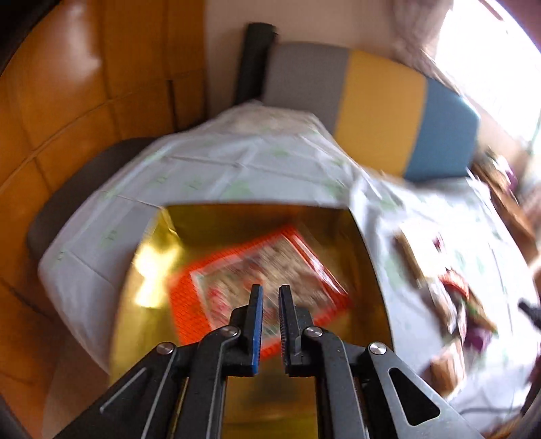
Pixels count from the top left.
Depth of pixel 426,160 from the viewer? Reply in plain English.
Maybe 72 centimetres.

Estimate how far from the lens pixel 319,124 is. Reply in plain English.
73 centimetres or so.

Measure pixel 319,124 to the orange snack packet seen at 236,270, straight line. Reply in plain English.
They're about 72 centimetres apart.

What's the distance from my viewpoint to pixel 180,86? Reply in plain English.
Pixel 180,86 sits about 86 centimetres away.

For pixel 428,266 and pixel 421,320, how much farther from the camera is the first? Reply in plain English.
4 centimetres farther.

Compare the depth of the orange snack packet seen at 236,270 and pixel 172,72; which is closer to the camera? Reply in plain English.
Looks like the orange snack packet seen at 236,270.

